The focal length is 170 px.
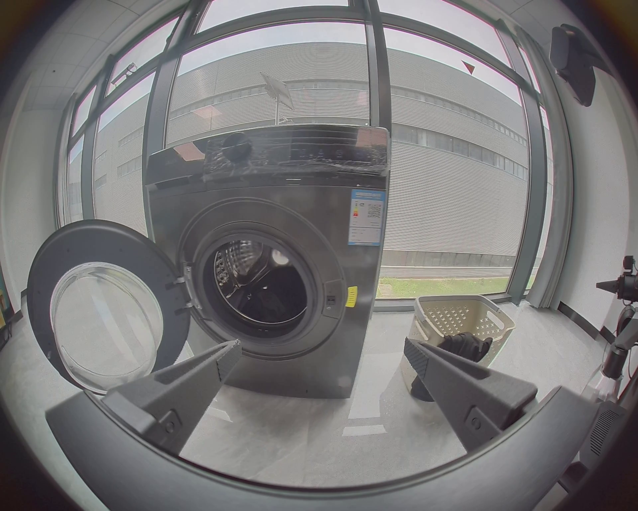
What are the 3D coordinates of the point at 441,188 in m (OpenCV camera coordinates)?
(0.730, -0.399, 0.854)

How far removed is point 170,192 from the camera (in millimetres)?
324

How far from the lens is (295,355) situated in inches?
18.04

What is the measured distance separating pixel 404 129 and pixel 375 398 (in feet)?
4.216

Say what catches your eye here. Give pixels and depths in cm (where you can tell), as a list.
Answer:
- cream laundry basket (495,318)
- black garment (464,345): 35.5 cm
- drum (259,289)
- grey washing machine (345,279): 37.2 cm

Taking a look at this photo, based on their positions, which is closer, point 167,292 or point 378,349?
point 167,292

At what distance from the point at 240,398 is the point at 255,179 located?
2.460 ft

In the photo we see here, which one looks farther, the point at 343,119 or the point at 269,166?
the point at 343,119

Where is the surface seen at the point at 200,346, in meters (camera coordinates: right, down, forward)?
(-0.400, 0.309, 0.477)

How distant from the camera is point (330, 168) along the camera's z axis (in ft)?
0.970

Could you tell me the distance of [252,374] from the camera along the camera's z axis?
49.9cm

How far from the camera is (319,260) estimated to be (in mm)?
369

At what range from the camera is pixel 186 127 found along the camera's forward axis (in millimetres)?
822

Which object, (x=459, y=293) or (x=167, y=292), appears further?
(x=459, y=293)

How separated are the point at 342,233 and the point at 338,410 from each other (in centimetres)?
63.0

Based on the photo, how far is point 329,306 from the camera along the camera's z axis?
40.3cm

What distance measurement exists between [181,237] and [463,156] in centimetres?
143.0

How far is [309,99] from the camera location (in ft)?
2.489
